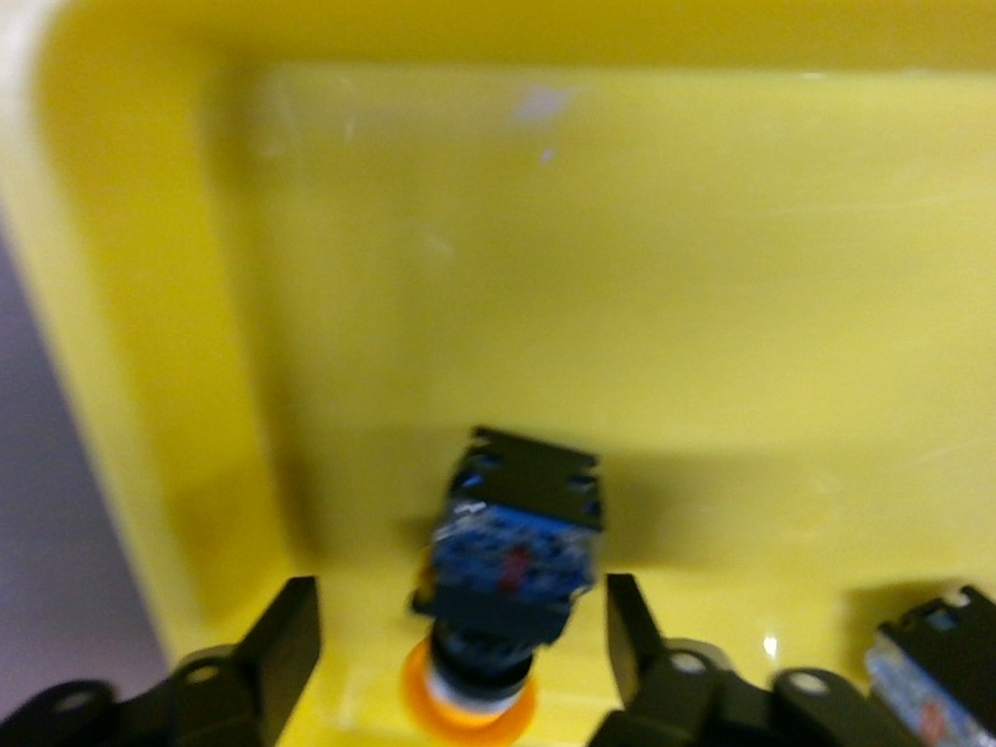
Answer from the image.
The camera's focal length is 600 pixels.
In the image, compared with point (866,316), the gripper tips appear lower.
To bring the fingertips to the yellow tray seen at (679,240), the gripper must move 4.7 cm to the right, 9.2 cm up and 2.9 cm back.
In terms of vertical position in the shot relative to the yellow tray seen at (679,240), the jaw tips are further down.
